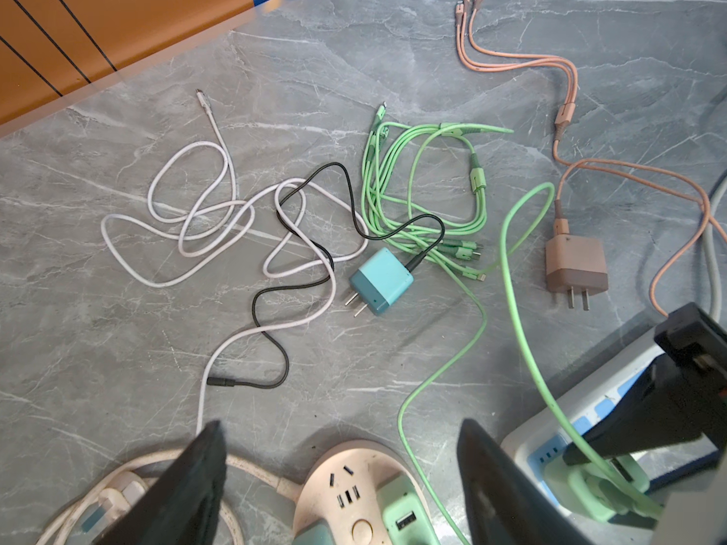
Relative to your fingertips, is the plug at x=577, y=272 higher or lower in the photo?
higher
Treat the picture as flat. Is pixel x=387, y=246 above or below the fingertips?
above
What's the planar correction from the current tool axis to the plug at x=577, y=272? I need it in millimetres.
209 mm to the right, 57 mm down
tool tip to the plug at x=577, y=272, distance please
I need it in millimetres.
285 mm
